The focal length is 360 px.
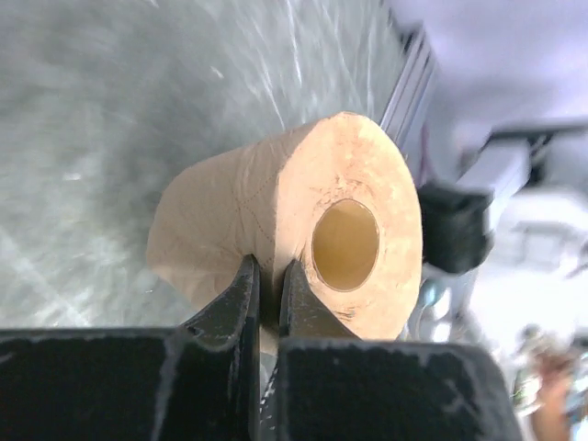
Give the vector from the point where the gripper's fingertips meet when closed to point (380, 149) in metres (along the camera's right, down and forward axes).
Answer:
(0.039, -0.053, 0.016)

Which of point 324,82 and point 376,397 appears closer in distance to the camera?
point 376,397

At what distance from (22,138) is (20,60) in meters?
0.041

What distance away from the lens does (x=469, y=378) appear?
0.101 feet

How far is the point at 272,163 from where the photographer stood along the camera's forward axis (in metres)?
0.132

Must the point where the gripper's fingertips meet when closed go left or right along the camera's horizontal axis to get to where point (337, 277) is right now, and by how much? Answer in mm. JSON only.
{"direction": "right", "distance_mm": 19}

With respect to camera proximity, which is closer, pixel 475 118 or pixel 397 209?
pixel 397 209

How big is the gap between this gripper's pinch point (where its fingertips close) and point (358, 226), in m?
0.039

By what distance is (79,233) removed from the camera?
0.219m

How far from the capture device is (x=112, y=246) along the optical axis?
0.772 feet

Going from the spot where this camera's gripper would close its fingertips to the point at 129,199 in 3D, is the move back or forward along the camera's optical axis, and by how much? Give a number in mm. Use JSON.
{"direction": "forward", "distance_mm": 91}

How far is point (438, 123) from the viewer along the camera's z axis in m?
0.623

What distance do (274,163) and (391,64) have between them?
1.393ft

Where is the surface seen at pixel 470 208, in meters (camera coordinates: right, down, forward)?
(0.165, -0.014, 0.331)

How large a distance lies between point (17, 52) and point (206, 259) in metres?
0.154

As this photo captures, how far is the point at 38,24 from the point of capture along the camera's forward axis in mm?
194

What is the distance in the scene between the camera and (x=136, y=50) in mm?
233

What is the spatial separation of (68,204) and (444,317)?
714 mm

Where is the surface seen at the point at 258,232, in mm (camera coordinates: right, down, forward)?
(-13, 4, 132)

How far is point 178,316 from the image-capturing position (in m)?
0.278

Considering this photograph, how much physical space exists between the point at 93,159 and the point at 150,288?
0.318 feet

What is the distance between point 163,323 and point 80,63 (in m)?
0.182

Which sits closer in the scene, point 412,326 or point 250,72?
point 250,72

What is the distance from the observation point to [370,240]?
0.171 meters

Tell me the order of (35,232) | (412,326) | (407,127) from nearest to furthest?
(35,232)
(407,127)
(412,326)

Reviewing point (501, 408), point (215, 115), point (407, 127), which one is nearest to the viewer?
point (501, 408)

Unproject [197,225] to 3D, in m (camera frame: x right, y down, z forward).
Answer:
(-0.044, 0.001, 0.166)
